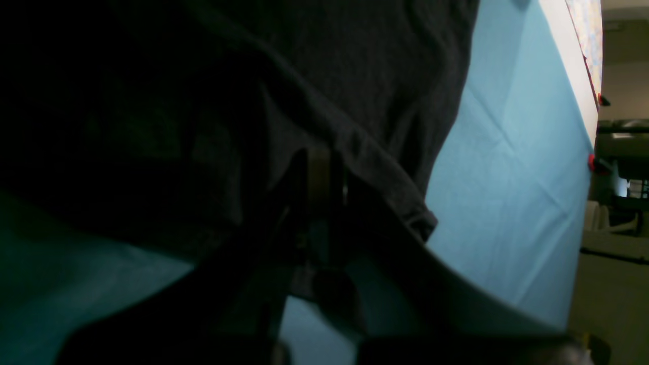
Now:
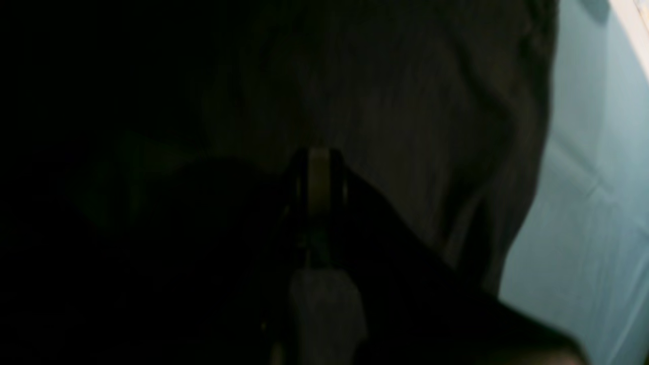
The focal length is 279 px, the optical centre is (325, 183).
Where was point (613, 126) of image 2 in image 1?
[516, 96]
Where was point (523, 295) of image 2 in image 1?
[444, 208]
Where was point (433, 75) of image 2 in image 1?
[385, 0]
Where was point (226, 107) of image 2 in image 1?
out of view
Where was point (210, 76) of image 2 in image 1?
out of view
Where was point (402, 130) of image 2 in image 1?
[359, 36]
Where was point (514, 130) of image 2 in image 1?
[443, 67]
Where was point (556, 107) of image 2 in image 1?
[475, 64]
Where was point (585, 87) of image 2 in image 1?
[497, 57]
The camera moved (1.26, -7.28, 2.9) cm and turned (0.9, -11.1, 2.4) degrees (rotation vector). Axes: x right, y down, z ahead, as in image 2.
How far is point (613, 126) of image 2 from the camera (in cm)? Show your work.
Same point in image 1: (516, 96)
Lens distortion: small
With the camera's turn undone = (516, 96) rotated by (-0.9, 11.1, -2.4) degrees = (603, 76)
Shift in y = 76 − 126 = -50 px
Pixels from centre = 76 − 183 = -107 px
Depth = (focal length × move down − pixels from centre × move ahead) / shift = (279 × (-7.28) − (-107) × 2.9) / (-50) = (-2031.12 − (-310.3)) / (-50) = -1720.82 / (-50) = 34.4 cm
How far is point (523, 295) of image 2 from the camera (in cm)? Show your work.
Same point in image 1: (444, 208)
Lens distortion: small
With the camera's turn undone = (444, 208) rotated by (-0.9, 11.1, -2.4) degrees = (516, 209)
Shift in y = 209 − 295 = -86 px
Pixels from centre = 209 − 183 = 26 px
Depth = (focal length × move down − pixels from centre × move ahead) / shift = (279 × (-7.28) − 26 × 2.9) / (-86) = (-2031.12 − 75.4) / (-86) = -2106.52 / (-86) = 24.5 cm
